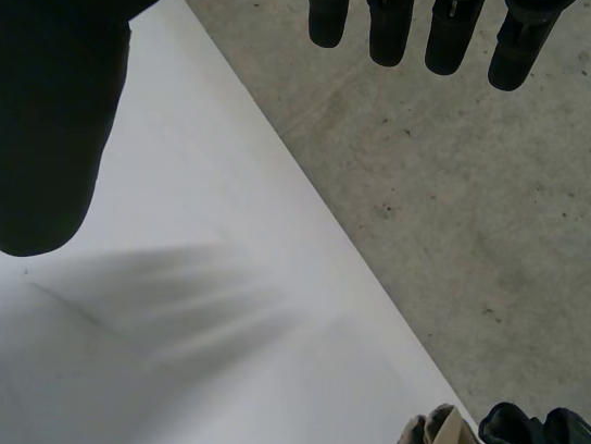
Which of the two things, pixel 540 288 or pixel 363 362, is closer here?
pixel 363 362

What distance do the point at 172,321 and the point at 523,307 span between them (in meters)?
0.511

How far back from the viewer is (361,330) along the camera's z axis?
463mm

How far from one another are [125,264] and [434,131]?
509mm

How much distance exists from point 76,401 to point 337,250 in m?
0.432

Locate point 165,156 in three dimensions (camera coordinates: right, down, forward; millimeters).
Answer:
(-106, -54, 352)

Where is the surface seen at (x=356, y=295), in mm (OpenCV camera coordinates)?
(76, 90, 525)

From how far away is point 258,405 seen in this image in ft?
0.838

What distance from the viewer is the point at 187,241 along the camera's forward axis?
30.3cm

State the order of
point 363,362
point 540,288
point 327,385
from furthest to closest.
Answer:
point 540,288 → point 363,362 → point 327,385

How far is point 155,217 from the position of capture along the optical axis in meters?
0.291

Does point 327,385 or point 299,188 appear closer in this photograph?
point 327,385

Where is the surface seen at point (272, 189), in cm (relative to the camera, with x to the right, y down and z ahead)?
(-2.7, -3.8, 51.2)

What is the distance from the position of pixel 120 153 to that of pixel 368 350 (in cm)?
30.4

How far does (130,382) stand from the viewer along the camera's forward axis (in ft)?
0.649

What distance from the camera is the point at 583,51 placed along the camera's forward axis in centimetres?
54.5

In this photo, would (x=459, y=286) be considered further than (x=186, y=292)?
Yes

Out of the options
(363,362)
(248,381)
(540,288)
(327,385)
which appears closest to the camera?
(248,381)

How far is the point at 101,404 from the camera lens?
0.181 metres

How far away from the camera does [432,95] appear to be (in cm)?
62.3

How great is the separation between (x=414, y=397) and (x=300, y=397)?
22.4 cm

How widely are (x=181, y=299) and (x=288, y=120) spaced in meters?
0.509

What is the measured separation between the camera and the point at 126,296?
8.99 inches
